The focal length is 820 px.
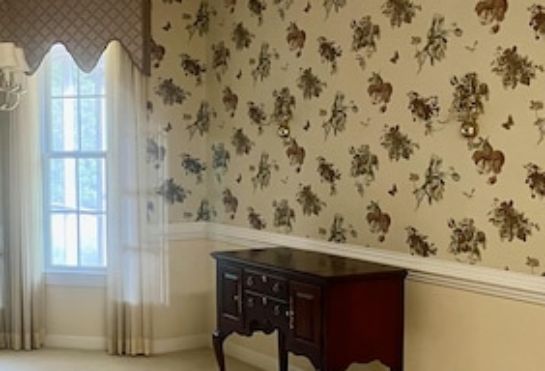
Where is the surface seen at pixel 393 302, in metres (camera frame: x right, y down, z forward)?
(0.55, 0.55, 4.04)

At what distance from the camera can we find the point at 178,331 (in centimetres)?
556

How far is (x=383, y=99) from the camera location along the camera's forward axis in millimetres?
4271

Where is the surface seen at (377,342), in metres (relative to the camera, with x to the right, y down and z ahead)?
(0.48, 0.73, 4.02)

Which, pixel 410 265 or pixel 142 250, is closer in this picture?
pixel 410 265

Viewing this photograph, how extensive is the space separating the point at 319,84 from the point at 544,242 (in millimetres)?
1521

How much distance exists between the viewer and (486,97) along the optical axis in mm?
3805

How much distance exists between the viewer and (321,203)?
4.67 meters

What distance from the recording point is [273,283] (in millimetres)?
4142

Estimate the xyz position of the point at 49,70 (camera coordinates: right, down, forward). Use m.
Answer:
(-1.51, -0.78, 5.41)

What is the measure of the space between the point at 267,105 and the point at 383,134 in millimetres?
964

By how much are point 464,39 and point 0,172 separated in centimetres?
311

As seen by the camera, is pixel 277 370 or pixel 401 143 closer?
pixel 401 143

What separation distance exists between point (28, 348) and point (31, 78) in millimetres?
1825

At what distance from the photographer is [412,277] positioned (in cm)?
418

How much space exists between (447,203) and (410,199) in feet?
0.70

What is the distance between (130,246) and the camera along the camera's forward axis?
535cm

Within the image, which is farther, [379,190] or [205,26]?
[205,26]

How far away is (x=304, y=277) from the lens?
12.9 feet

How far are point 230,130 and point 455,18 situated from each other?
1859 mm

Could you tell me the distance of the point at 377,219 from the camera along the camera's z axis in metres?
4.34
